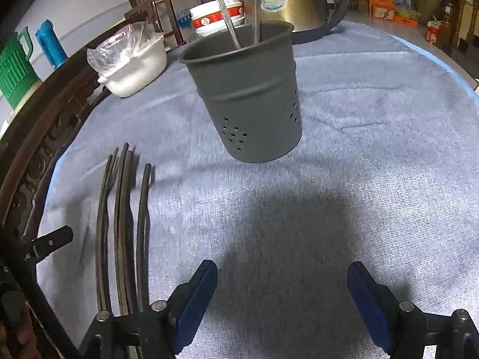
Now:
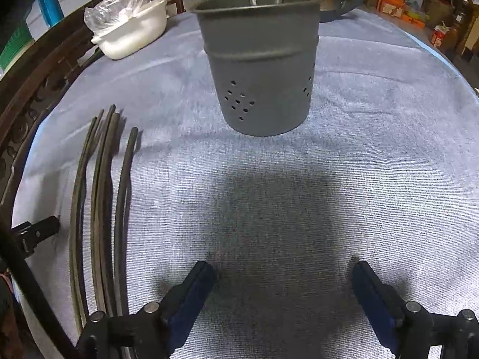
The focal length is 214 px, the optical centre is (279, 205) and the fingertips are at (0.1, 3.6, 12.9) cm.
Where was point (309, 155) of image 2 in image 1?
[302, 175]
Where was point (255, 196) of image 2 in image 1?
[256, 217]
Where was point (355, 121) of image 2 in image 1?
[346, 136]
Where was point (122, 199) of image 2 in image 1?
[142, 228]
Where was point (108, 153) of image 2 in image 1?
[126, 187]
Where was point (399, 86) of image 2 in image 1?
[389, 94]
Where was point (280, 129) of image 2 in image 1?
[275, 155]
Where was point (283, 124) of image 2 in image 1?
[278, 149]
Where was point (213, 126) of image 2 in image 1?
[217, 157]
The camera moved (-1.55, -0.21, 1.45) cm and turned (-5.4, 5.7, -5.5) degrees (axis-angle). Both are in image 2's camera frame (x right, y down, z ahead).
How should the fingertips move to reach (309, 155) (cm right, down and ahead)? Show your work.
In image 1: (302, 175)
Lens distortion: small
Without the rotation = (302, 175) rotated by (5.4, -5.7, 5.5) degrees = (285, 156)
Shift in x = 285 − 309 = -24 px
Pixels from centre = 285 − 279 = 6 px
Depth = (focal length × move right − pixels from centre × move ahead) / shift = (214 × (-1.55) − 6 × 1.45) / (-24) = (-331.7 − 8.7) / (-24) = -340.4 / (-24) = 14.2 cm
Right of the camera = (x − centre x) × depth / focal length = (309 − 279) × 14.2 / 214 = 2.0 cm
Down from the camera = (y − centre y) × depth / focal length = (155 − 205) × 14.2 / 214 = -3.3 cm
Offset = (right, down, depth) − fingertips = (2.0, -3.3, 14.2) − (0.1, 3.6, 12.9) = (1.9, -6.9, 1.3) cm
Is that point where the fingertips would close? no
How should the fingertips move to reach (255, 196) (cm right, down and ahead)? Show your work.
In image 1: (256, 217)
Lens distortion: small
Without the rotation = (256, 217) rotated by (5.4, -5.7, 5.5) degrees = (234, 194)
Shift in x = 234 − 255 = -21 px
Pixels from centre = 234 − 279 = -45 px
Depth = (focal length × move right − pixels from centre × move ahead) / shift = (214 × (-1.55) − (-45) × 1.45) / (-21) = (-331.7 − (-65.25)) / (-21) = -266.45 / (-21) = 12.7 cm
Right of the camera = (x − centre x) × depth / focal length = (255 − 279) × 12.7 / 214 = -1.4 cm
Down from the camera = (y − centre y) × depth / focal length = (196 − 205) × 12.7 / 214 = -0.5 cm
Offset = (right, down, depth) − fingertips = (-1.4, -0.5, 12.7) − (0.1, 3.6, 12.9) = (-1.5, -4.1, -0.2) cm
Is that point where the fingertips would close? no
